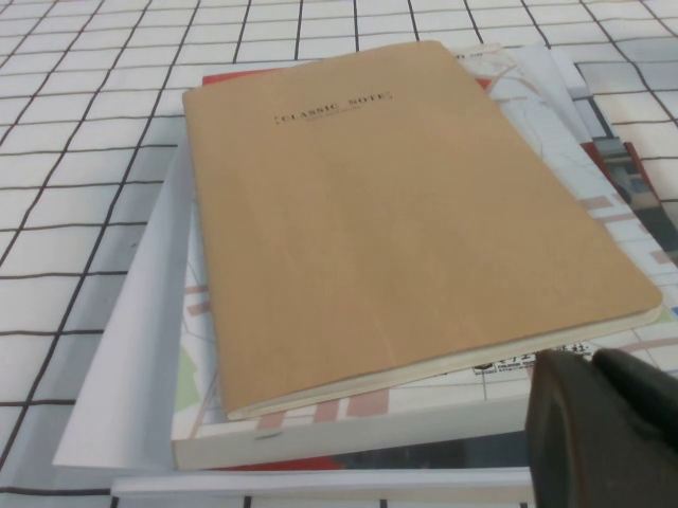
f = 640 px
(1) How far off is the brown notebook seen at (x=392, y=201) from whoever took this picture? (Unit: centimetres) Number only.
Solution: 29
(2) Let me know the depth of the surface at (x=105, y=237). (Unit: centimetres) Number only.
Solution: 37
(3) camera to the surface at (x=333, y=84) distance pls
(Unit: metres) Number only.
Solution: 0.38
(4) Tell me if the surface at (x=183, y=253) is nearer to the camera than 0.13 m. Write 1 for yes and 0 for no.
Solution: 0
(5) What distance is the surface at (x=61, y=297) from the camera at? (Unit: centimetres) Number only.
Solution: 33
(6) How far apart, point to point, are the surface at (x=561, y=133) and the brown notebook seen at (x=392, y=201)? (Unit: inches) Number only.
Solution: 4
